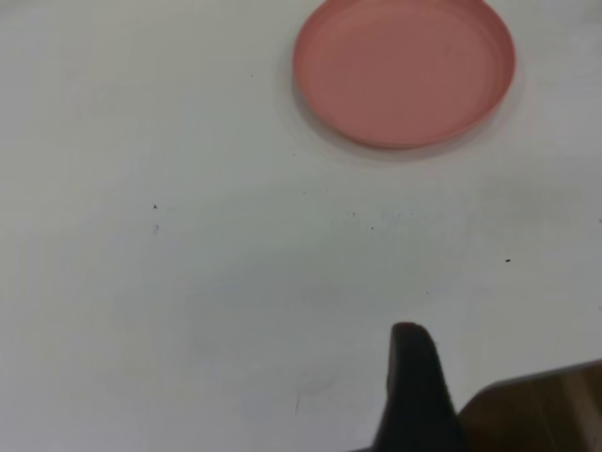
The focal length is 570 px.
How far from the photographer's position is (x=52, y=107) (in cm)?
55.8

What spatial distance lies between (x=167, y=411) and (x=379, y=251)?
20.2cm

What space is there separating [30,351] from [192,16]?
362 mm

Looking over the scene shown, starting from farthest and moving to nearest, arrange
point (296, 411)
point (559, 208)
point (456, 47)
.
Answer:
point (456, 47) > point (559, 208) > point (296, 411)

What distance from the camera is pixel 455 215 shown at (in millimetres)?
476

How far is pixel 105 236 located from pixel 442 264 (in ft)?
0.921

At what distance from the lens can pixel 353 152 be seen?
511 millimetres

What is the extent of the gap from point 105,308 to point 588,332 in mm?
405

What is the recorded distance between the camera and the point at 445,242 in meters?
0.466

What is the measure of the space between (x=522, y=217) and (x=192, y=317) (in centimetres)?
27.7

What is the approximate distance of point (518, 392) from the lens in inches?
16.18

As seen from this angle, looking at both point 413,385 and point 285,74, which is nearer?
point 413,385

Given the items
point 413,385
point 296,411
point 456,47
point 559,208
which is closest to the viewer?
point 413,385

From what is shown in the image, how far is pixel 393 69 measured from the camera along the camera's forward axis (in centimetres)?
54.9

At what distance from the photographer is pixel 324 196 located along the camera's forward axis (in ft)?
1.618

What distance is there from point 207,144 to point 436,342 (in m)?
0.266

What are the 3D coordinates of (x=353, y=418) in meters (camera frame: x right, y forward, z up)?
(0.032, 0.410, -0.132)

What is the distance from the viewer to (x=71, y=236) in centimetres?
49.3

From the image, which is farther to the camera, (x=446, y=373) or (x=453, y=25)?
(x=453, y=25)

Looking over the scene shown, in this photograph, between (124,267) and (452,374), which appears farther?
(124,267)

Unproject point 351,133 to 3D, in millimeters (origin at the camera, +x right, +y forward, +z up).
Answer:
(39, 509, 88)

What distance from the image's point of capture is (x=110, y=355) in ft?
1.457

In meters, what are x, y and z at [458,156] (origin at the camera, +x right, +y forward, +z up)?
(0.131, 0.501, 0.066)
